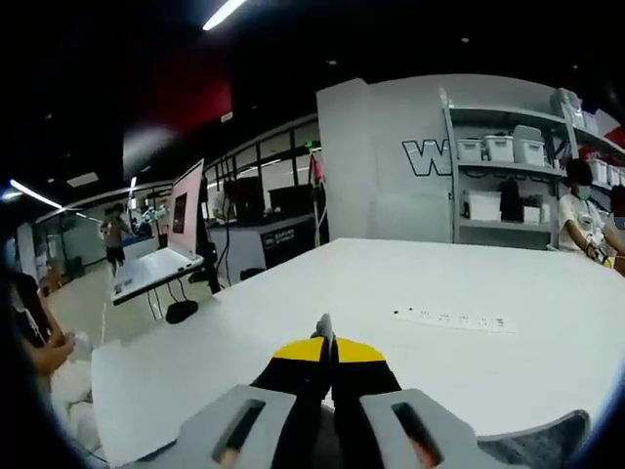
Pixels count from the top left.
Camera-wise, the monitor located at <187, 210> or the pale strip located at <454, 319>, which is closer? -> the pale strip
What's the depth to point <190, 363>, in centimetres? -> approx. 26.0 centimetres
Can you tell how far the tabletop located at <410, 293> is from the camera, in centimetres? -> approx. 44.8 centimetres
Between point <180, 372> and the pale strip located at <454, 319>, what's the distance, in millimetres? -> approx. 505 millimetres
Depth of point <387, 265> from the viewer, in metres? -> approx. 0.647 metres
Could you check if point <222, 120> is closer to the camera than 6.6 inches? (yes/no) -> no
